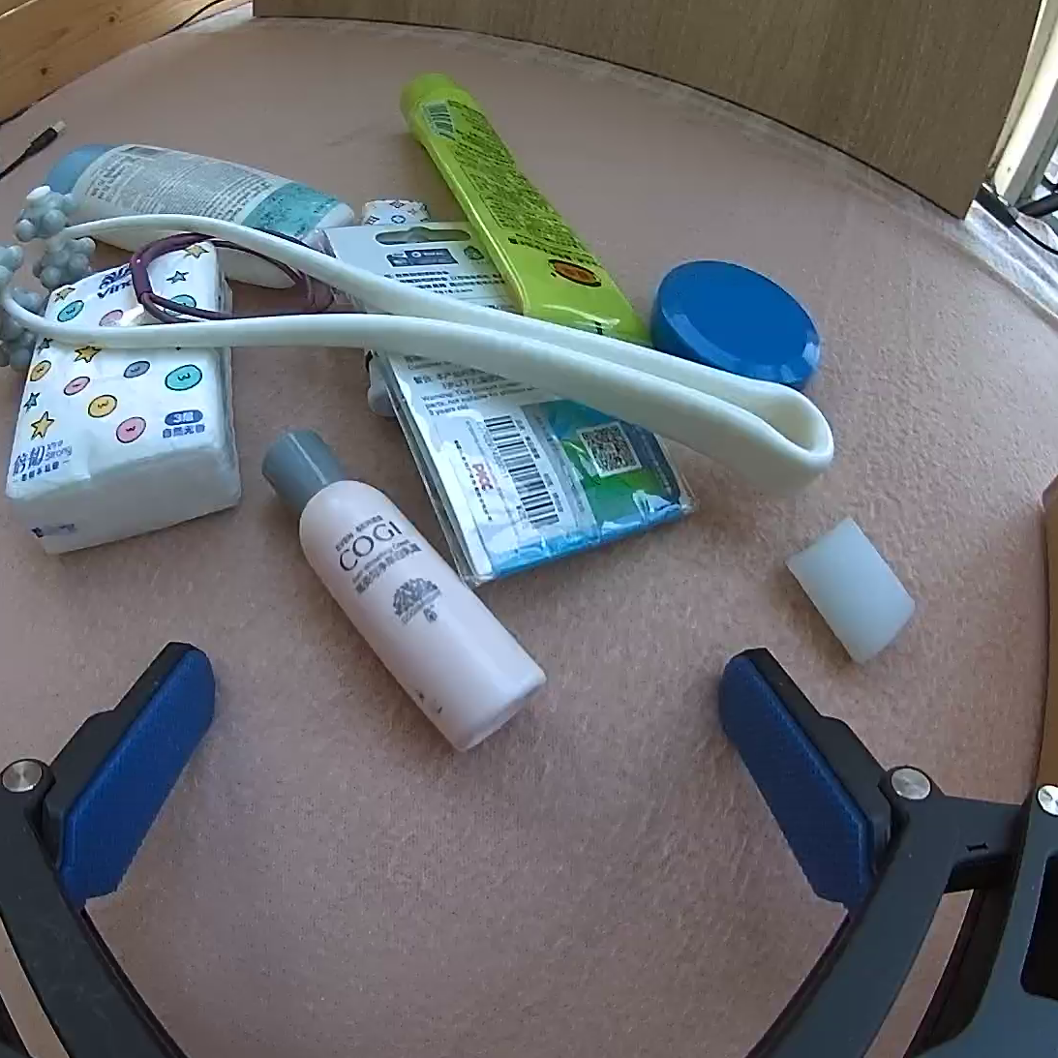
In the picture, would the small pink bottle at (438,639) be moved right or left to get to the blue round lid at (728,316)?
right
Imagine the robot picked up the small pink bottle at (438,639) and placed it at the blue round lid at (728,316). Would it have moved the object closer to the camera or farther from the camera?
farther
Is the width of the small pink bottle at (438,639) shorter than 0.009 m? Write 1 for yes and 0 for no.
0
Does the small pink bottle at (438,639) need to move down or up in the image so that it reaches the blue round lid at (728,316)?
up
